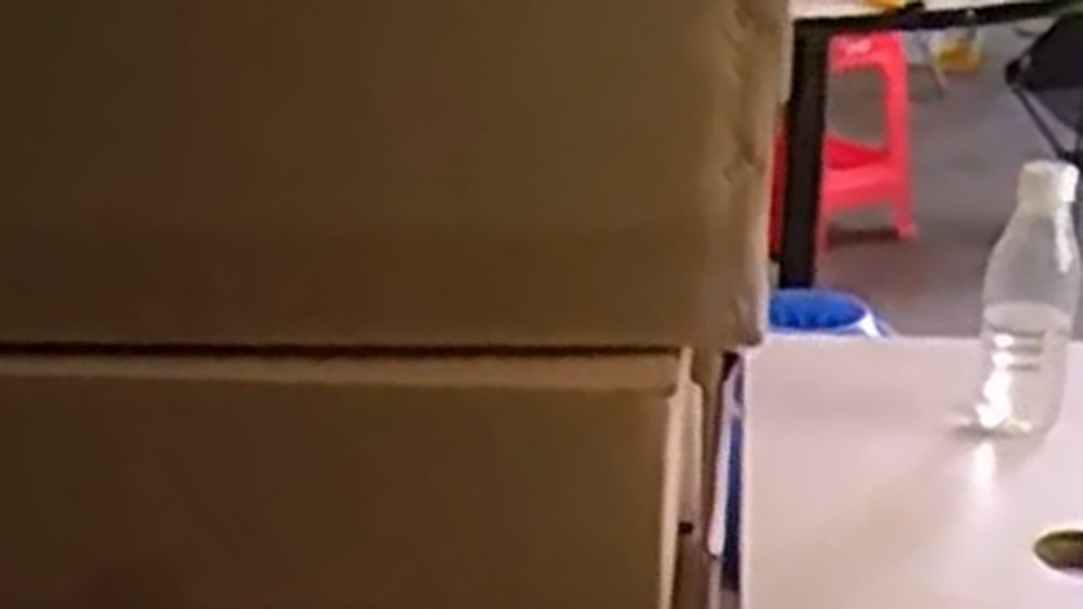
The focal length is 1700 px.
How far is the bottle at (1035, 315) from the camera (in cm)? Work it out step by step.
Endpoints: (1046, 159), (1015, 437)
Actual size ~ 17.9 cm
Apparent size = sqrt((1046 - 1015)**2 + (437 - 159)**2) = 280 px
Distance = focal length * actual size / apparent size = 1700 * 17.9 / 280 = 108.7 cm
